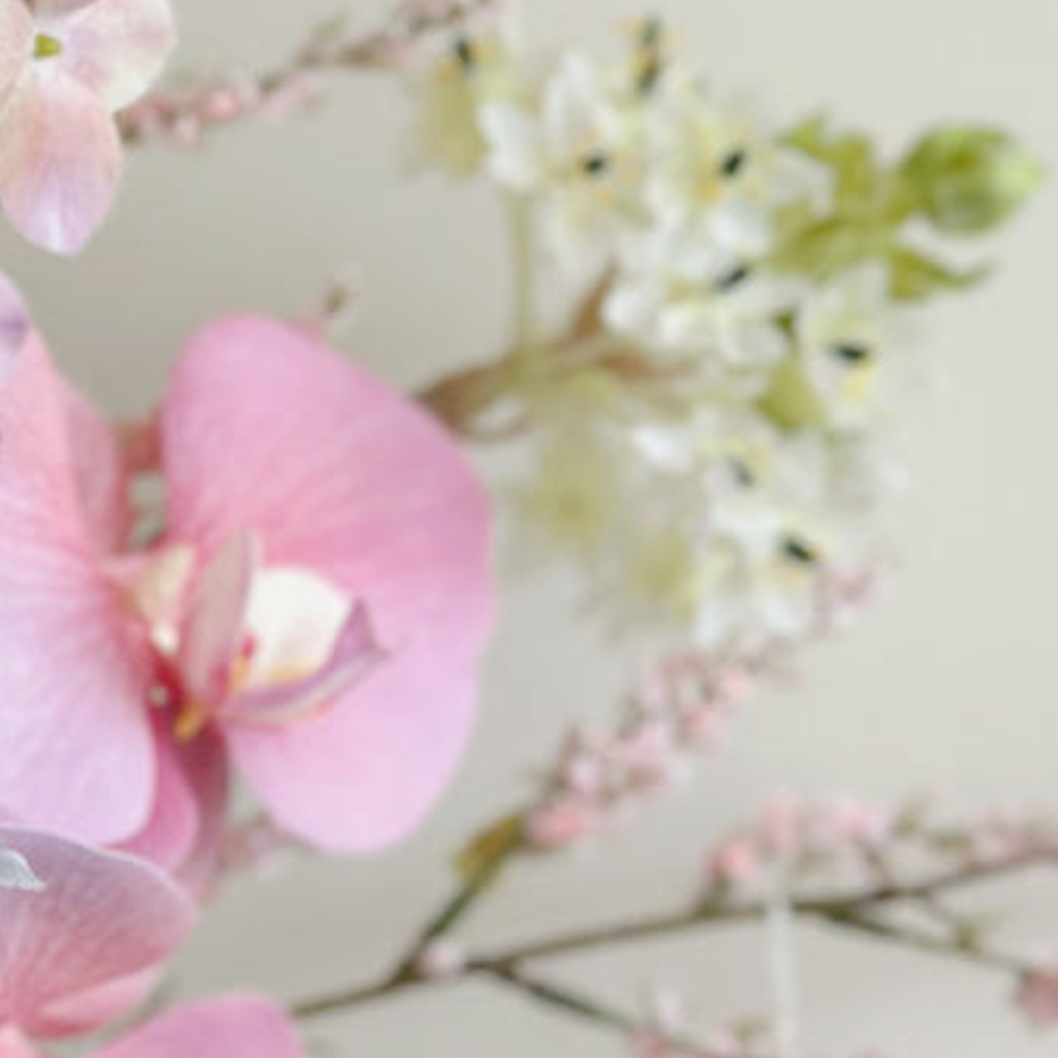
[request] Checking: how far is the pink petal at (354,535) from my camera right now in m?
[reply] ~0.618 m
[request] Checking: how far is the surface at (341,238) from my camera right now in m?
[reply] ~0.759 m
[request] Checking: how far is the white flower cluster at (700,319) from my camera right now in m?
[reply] ~0.640 m
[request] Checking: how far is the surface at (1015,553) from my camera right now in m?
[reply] ~0.733 m
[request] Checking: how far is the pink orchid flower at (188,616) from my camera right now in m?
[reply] ~0.588 m
